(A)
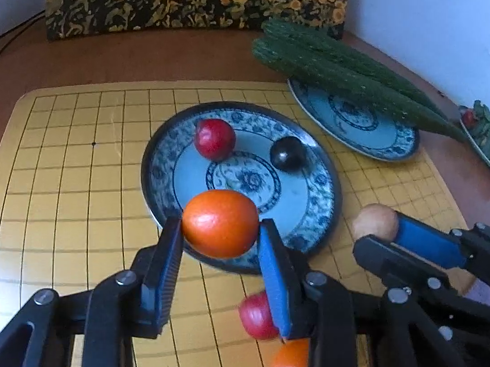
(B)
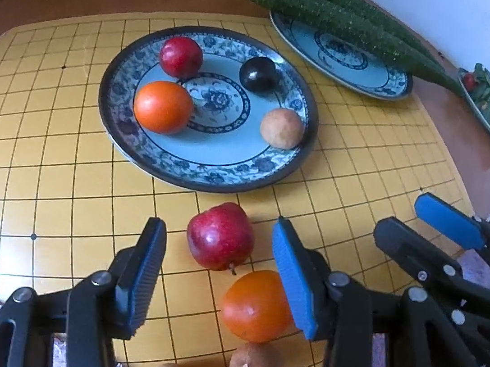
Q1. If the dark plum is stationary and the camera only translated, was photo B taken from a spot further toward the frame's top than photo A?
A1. No

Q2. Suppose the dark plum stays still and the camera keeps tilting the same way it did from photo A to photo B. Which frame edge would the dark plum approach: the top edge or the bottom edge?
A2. The top edge

